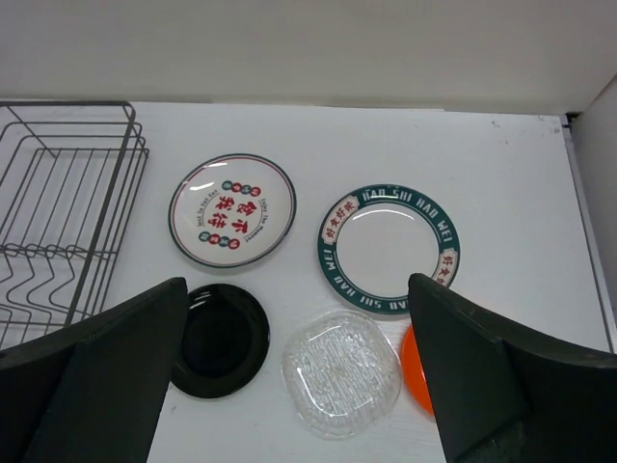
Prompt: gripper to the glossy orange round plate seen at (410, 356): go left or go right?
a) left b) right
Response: b

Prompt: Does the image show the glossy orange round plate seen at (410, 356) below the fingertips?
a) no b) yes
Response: b

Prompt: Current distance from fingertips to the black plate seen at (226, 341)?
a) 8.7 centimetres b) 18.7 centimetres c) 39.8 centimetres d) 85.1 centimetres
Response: c

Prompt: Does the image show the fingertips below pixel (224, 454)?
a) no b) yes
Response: a

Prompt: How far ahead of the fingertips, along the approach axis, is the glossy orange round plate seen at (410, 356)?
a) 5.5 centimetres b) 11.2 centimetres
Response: b

